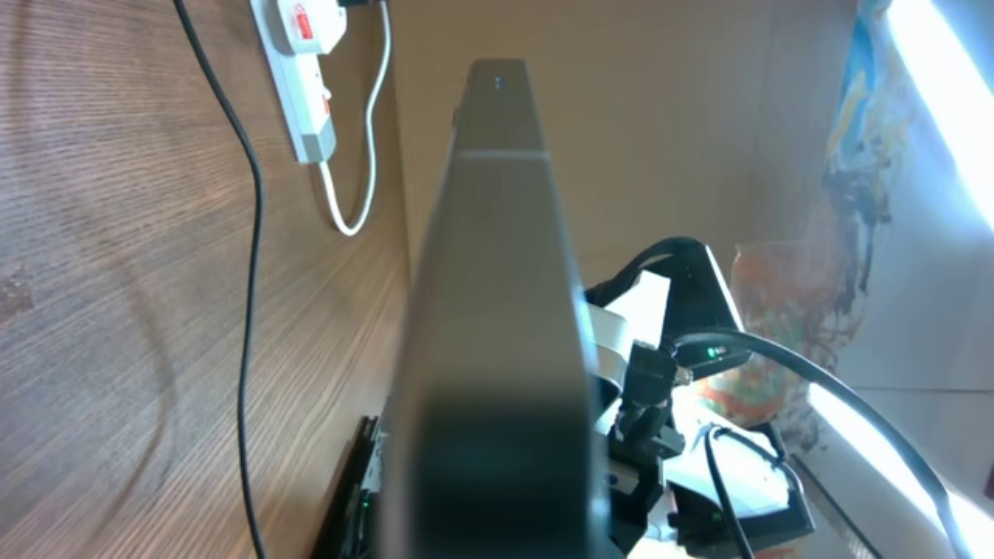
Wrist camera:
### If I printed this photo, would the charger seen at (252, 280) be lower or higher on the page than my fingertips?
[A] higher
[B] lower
[A]

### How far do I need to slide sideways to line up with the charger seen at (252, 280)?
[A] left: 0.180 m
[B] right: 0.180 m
[A]

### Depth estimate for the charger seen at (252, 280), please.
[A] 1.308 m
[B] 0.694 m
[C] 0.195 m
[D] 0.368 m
[D]

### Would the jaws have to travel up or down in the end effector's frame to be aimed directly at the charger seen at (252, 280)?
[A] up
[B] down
[B]

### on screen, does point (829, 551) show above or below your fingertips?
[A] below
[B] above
[A]

